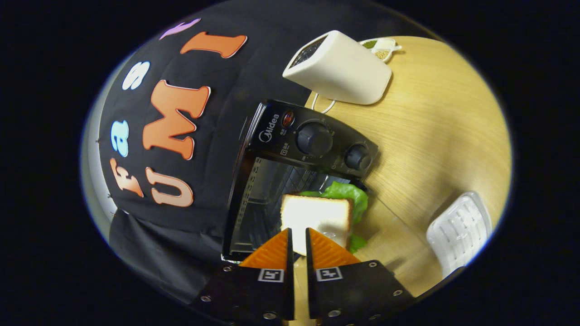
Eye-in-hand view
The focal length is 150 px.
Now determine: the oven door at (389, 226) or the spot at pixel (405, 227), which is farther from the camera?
The oven door at (389, 226)
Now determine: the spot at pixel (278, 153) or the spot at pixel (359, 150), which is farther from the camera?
The spot at pixel (359, 150)
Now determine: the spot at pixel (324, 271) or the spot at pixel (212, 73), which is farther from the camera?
The spot at pixel (212, 73)
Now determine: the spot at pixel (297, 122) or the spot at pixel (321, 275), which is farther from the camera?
The spot at pixel (297, 122)
